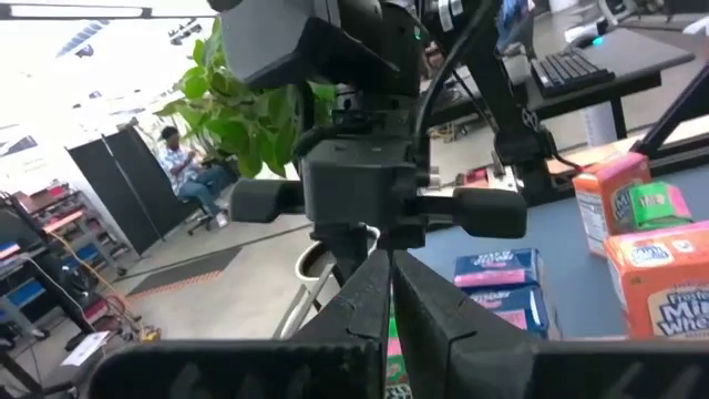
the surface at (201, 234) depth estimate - 190.6 in.
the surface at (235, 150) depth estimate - 14.6 in.
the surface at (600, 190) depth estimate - 16.4 in.
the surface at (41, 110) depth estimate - 169.0 in.
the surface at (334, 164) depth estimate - 6.6 in.
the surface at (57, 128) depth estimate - 172.7 in.
